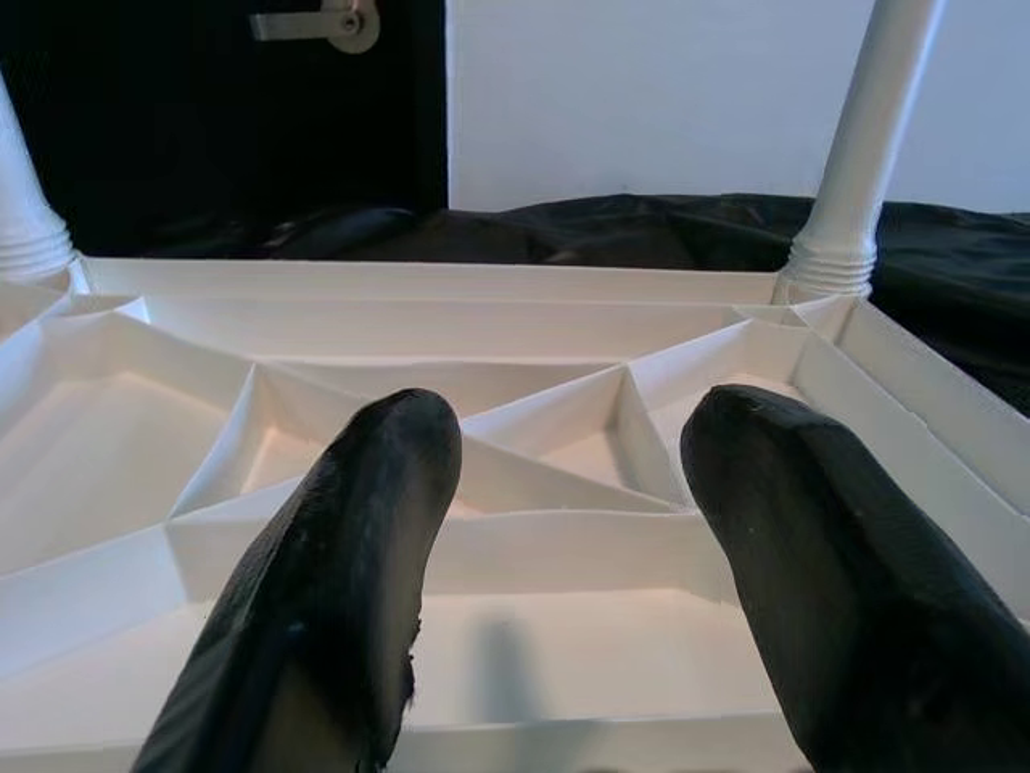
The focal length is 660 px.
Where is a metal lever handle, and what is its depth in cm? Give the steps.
Location: (316, 24)
Edge pixels: (251, 27), (380, 27)
Size in the image = 380 − 251 = 129 px
Real size ≈ 11.5 cm
Distance = focal length × real size ÷ size in the image = 660 × 11.5 ÷ 129 = 58.8 cm
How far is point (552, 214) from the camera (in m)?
0.582
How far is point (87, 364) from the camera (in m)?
0.292
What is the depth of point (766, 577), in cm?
7.8
